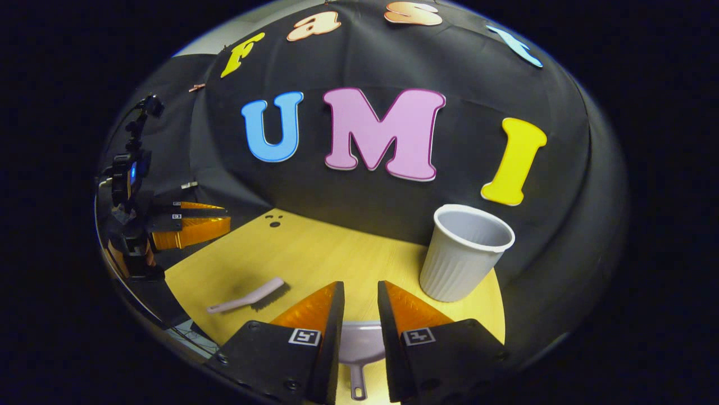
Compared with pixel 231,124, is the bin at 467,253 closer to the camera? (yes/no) yes
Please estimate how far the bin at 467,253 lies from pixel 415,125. about 37.5 cm
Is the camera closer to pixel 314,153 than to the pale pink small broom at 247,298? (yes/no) no
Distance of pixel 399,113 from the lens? about 41.3 cm
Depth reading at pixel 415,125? about 41.7 cm
